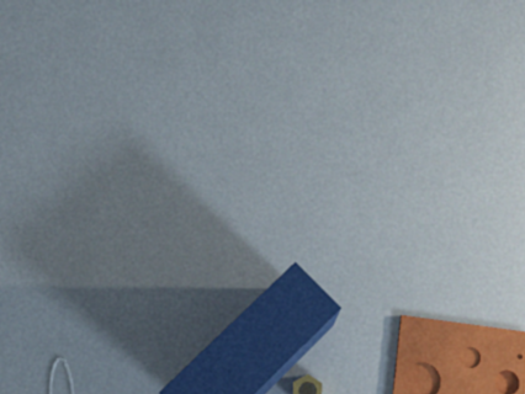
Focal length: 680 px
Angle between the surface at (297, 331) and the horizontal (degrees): 0 degrees
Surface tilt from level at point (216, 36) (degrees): 0 degrees
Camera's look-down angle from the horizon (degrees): 73 degrees
